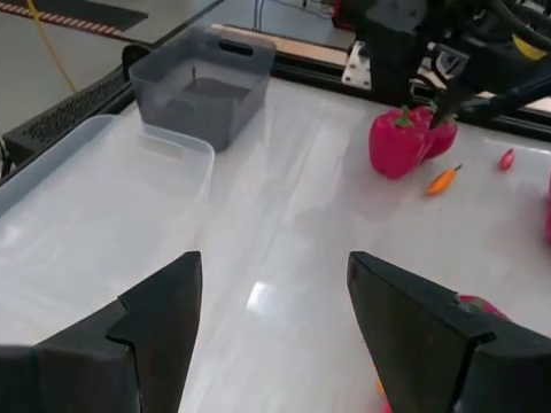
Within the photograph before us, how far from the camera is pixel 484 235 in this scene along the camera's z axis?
42.3cm

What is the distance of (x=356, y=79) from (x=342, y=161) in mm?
201

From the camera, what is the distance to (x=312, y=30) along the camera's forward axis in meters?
3.133

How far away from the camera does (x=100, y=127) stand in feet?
1.549

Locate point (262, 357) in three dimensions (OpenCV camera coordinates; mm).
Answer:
(-11, 119, 292)

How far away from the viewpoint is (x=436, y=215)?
43.6cm

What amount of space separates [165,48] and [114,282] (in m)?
0.357

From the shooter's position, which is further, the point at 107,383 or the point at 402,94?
the point at 402,94

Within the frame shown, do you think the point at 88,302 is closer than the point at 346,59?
Yes

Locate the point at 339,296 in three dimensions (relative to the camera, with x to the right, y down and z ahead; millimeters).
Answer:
(57, 82, 342)

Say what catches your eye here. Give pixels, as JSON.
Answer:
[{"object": "clear shallow tray", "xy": [79, 218]}]

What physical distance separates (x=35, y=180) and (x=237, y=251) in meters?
0.241

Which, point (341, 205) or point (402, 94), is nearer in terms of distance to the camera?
point (341, 205)

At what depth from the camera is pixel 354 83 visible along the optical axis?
612mm

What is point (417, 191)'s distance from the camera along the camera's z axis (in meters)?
0.462

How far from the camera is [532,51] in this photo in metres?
0.315

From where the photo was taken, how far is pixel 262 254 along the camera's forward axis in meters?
0.364

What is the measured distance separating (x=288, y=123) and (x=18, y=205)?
35.4cm
